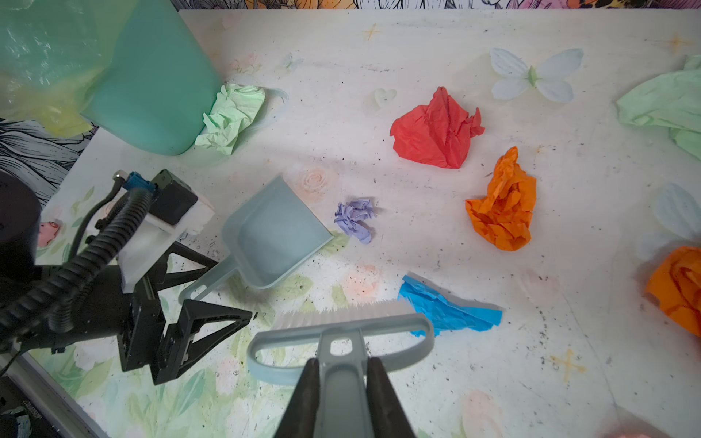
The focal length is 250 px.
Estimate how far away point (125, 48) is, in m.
0.30
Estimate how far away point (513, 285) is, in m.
0.25
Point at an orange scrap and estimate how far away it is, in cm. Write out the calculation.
Location: (500, 213)
Opposite edges: (484, 237), (532, 177)
Span in the image = sqrt((532 - 484)^2 + (237 - 177)^2) = 77 px
Real span: about 8.2 cm
Distance from the camera = focal length * real span / span in the image = 250 * 8.2 / 77 = 26.6 cm
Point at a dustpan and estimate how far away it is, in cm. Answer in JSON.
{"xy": [274, 233], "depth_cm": 33.6}
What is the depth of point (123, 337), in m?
0.20
